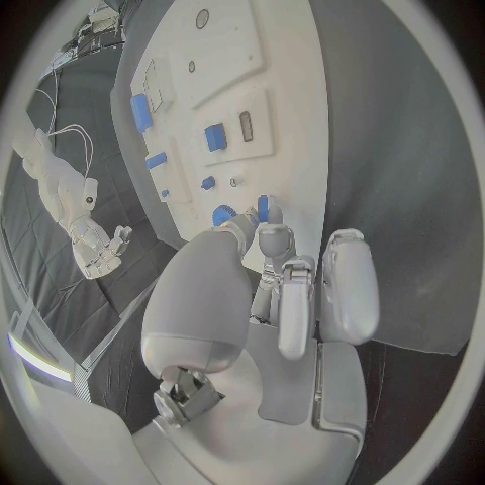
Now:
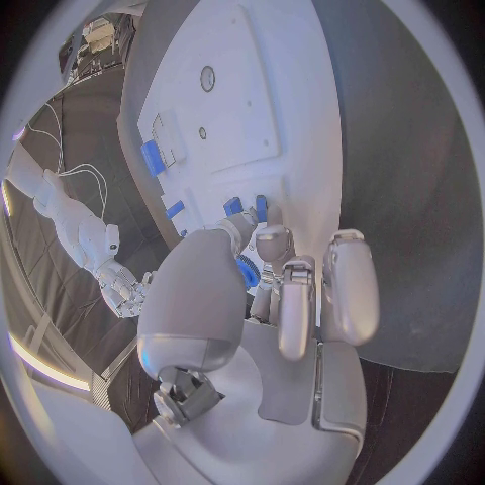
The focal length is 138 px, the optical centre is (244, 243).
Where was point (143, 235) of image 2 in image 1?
[128, 217]
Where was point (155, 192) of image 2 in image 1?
[140, 158]
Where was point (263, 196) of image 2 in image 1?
[246, 113]
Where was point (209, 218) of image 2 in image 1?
[191, 166]
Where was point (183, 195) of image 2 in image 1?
[167, 145]
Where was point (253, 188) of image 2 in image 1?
[236, 108]
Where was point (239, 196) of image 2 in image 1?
[222, 123]
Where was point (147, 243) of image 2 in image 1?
[131, 225]
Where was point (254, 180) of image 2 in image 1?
[237, 99]
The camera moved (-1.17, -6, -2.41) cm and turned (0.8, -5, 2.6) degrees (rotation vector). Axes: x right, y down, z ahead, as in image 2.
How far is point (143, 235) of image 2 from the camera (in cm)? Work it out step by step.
In image 1: (128, 217)
Lens distortion: too large to triangulate
Depth by eye ≈ 93.0 cm
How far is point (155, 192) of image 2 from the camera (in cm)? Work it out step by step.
In image 1: (140, 158)
Lens distortion: too large to triangulate
Depth by eye ≈ 38.7 cm
